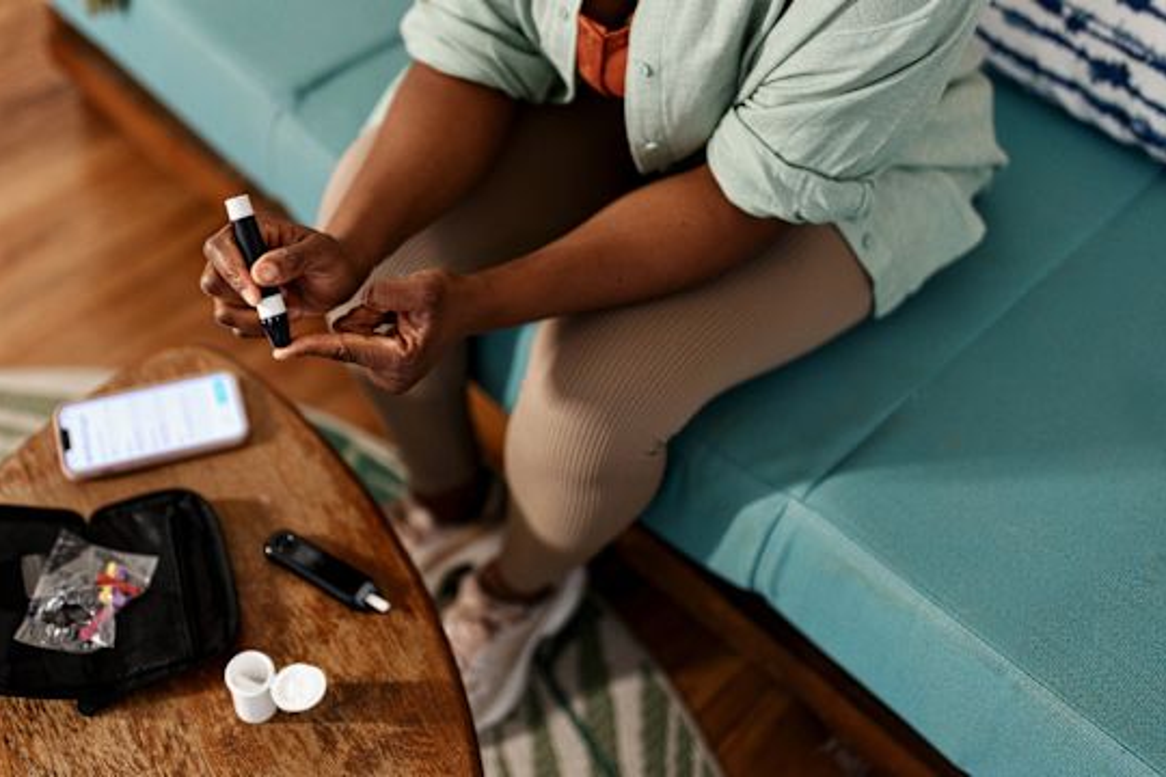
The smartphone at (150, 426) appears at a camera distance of 5 ft.
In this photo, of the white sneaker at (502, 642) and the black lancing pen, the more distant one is the white sneaker.
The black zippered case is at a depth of 5 ft.
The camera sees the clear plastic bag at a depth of 5 ft.
